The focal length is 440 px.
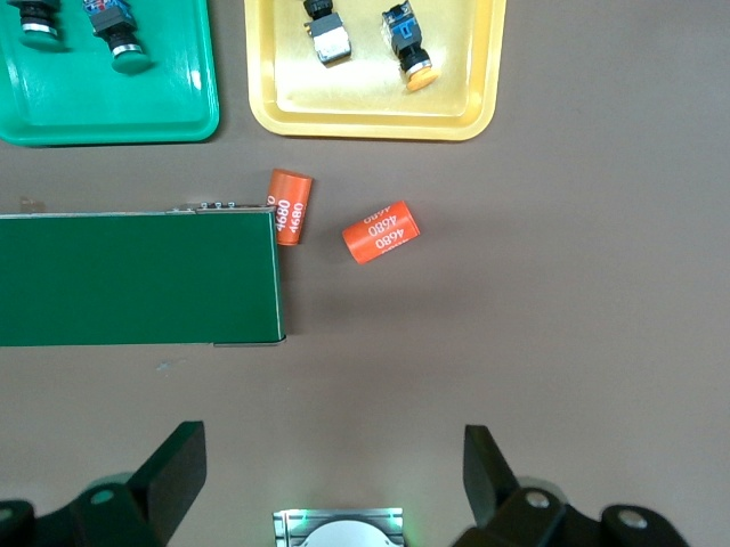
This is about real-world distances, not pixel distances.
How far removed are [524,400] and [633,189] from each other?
1.013ft

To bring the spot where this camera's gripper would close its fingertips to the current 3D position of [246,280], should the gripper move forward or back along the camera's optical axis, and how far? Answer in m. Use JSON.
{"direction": "forward", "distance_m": 0.325}

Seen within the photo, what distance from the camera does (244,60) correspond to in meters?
0.484

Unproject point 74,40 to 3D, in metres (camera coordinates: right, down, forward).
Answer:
(-0.320, -0.257, 0.477)

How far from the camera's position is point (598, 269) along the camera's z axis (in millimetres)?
557

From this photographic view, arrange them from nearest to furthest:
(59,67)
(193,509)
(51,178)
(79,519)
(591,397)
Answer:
(79,519), (59,67), (51,178), (591,397), (193,509)

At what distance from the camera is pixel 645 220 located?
0.538m

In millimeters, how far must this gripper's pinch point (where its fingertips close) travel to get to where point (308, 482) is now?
556

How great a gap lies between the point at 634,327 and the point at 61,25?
0.773 meters

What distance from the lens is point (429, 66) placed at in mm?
457

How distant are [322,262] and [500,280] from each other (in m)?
0.227

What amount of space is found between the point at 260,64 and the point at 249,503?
608 millimetres

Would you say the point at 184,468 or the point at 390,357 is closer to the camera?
the point at 184,468

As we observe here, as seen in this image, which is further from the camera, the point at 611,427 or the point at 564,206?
the point at 611,427

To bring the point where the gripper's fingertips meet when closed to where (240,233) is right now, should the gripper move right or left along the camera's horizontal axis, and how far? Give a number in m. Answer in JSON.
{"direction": "left", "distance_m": 0.126}

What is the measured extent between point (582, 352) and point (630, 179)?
9.10 inches

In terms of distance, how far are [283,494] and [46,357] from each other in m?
0.383

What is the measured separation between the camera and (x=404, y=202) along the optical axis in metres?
0.531

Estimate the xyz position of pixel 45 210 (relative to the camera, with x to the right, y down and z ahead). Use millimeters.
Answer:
(-392, -79, 531)

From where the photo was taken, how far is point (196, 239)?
47.3 centimetres

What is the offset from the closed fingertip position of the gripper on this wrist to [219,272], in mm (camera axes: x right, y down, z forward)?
(-152, -63, 320)

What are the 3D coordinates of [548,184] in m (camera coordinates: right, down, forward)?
(0.215, -0.110, 0.525)

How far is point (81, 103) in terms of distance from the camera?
0.494 metres

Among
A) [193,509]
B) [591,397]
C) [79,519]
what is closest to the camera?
[79,519]

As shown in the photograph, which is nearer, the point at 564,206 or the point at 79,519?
the point at 79,519

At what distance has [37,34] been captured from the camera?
450 millimetres

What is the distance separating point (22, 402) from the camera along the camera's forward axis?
24.01 inches
